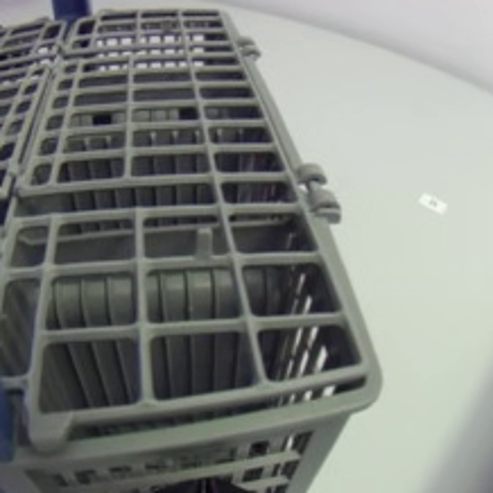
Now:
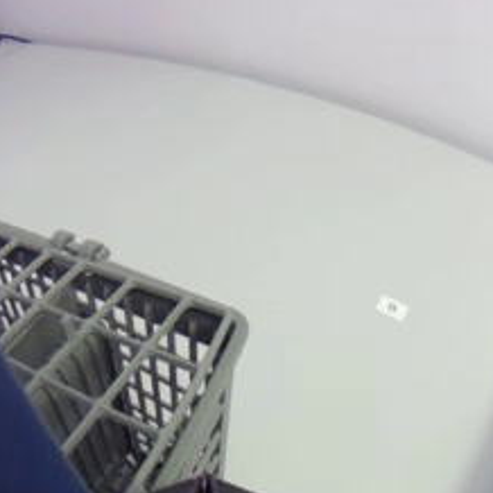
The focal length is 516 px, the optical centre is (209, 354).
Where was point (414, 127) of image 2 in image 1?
[446, 72]
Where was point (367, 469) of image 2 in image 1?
[418, 324]
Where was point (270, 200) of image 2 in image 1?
[318, 113]
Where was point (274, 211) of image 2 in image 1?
[323, 122]
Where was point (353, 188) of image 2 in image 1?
[393, 112]
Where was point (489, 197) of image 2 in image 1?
out of view
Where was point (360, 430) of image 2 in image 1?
[410, 293]
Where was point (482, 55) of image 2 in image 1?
out of view
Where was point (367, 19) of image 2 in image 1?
out of view
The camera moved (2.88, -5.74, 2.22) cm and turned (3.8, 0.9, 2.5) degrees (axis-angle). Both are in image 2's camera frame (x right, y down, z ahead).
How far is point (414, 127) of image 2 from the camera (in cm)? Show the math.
Same point in image 1: (446, 72)
Lens distortion: too large to triangulate
Depth ~ 46.9 cm
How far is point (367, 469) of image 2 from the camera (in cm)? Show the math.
Same point in image 1: (418, 324)
Lens distortion: too large to triangulate
Depth ~ 23.1 cm
